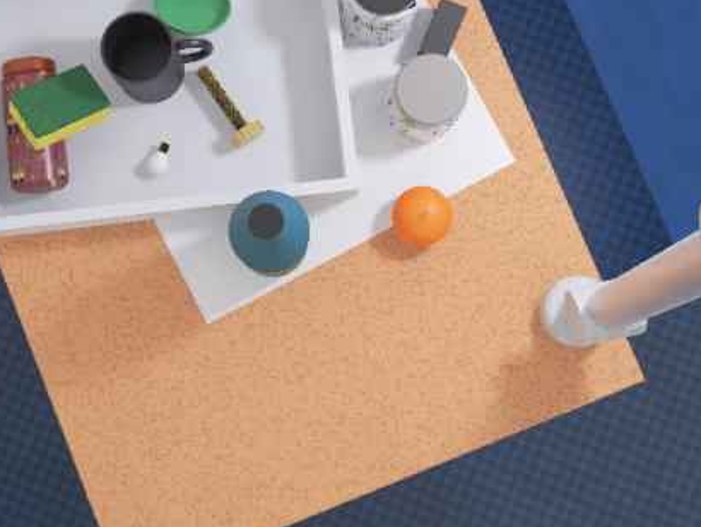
Does the gap between the lens and the spot at (x=194, y=117) exceed 2 meters? No
Does the gap between the lens and the mug at (x=146, y=55) exceed 2.4 meters? No
Does the gap between the lens and the spot at (x=373, y=14) exceed 0.5 meters? Yes
Does the gap between the lens and the spot at (x=501, y=288) exceed 0.7 meters? Yes
Does the gap between the lens and the spot at (x=356, y=517) exceed 0.8 meters? Yes
Does the gap between the lens and the spot at (x=570, y=156) exceed 1.5 meters? Yes
how far away is the spot at (x=147, y=94) from the camera in this shot
Round it. 1.2 meters
